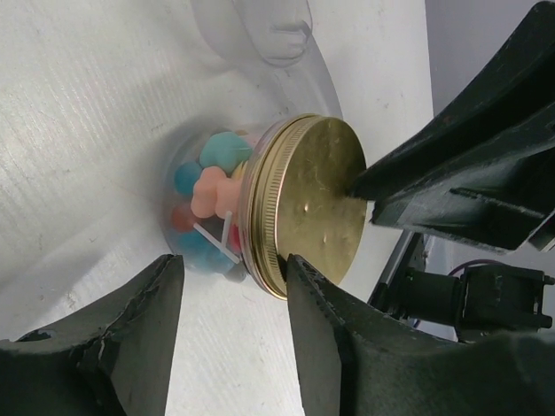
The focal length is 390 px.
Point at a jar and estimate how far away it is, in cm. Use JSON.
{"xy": [258, 205], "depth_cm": 14.6}
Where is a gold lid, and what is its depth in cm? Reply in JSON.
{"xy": [305, 217], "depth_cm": 15.7}
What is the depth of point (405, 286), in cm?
47.8
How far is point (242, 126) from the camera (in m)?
0.229
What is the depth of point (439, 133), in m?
0.173
